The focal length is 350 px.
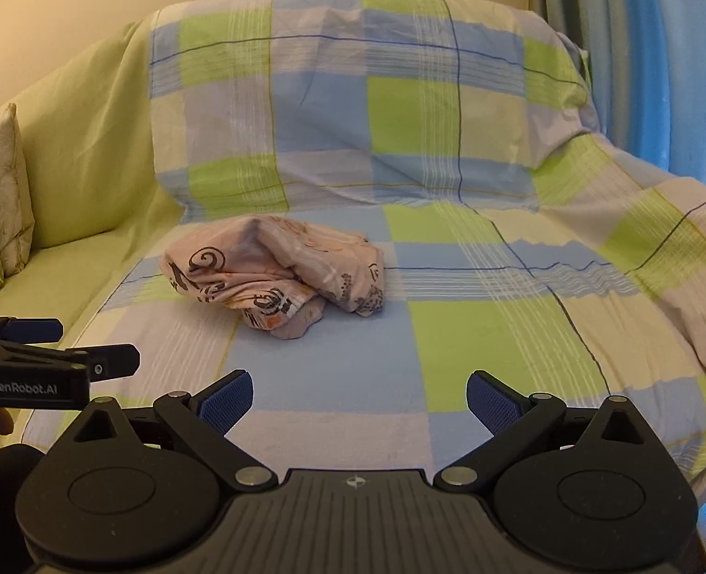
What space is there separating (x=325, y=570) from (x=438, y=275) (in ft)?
1.213

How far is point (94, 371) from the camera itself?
0.128 metres

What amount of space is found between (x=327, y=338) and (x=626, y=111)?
750 millimetres

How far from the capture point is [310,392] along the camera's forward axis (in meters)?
0.249

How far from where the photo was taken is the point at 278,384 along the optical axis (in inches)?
10.05

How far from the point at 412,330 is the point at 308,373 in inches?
3.90

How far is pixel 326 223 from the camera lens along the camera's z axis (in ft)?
1.779

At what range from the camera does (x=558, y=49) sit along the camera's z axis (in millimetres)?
517

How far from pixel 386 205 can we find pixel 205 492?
59.0 centimetres

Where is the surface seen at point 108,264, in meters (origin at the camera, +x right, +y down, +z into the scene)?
(-0.463, -0.047, 0.536)

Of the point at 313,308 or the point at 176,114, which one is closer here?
the point at 313,308

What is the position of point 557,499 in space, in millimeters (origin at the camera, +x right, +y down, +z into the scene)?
(35, 36, 44)

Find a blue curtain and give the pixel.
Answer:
[676, 74]

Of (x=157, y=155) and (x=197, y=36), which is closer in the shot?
(x=197, y=36)

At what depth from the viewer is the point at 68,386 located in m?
0.101

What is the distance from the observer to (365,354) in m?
0.280

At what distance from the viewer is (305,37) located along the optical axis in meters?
0.472

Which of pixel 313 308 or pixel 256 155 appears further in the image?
pixel 256 155
